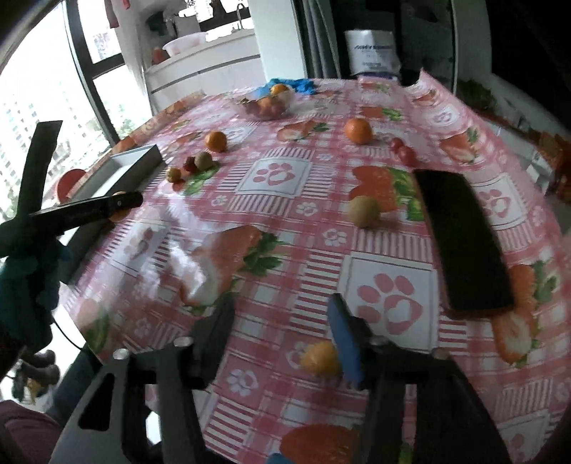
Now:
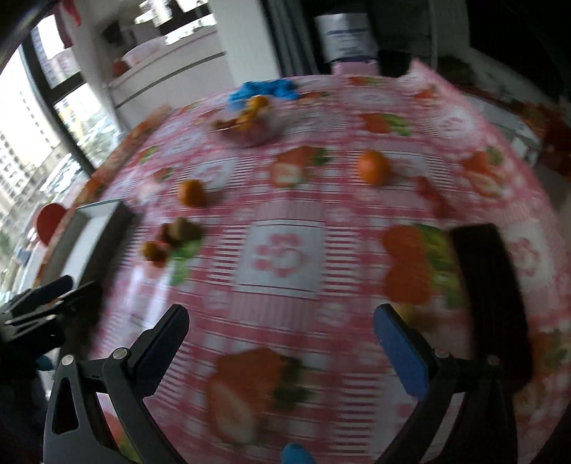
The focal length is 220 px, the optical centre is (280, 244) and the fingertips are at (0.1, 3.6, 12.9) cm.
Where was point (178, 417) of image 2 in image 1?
[154, 288]
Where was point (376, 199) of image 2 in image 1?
[357, 151]
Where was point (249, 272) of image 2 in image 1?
[248, 183]
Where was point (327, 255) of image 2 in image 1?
[309, 176]
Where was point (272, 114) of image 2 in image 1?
[289, 98]
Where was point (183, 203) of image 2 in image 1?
[208, 148]
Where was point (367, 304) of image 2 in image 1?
[335, 205]
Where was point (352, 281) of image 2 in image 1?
[326, 191]
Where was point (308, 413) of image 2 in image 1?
[272, 278]
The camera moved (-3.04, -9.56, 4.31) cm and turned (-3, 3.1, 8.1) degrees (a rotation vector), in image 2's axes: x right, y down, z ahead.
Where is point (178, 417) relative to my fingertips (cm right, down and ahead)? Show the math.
Match in image 1: (154, 288)
Lens distortion: too large to triangulate
Estimated depth: about 12.2 cm
Right of the camera: about -8.2 cm
Down from the camera: about 14.1 cm
Offset = (right, down, depth) - fingertips = (-8.2, 14.1, 12.2) - (0.1, 3.6, 12.9) = (-8.3, 10.5, -0.7) cm
Would the fingertips close on that exact spot? no
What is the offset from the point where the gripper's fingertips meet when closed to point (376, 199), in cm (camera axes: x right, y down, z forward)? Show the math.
Match in image 1: (357, 151)
Lens distortion: too large to triangulate
Estimated depth: about 19.9 cm
Right of the camera: about 9.5 cm
Down from the camera: about -4.4 cm
Offset = (right, down, depth) - fingertips = (9.5, -4.4, 19.9) - (0.1, 3.6, 12.9) = (9.4, -8.0, 7.0) cm
Would the fingertips close on that exact spot? no
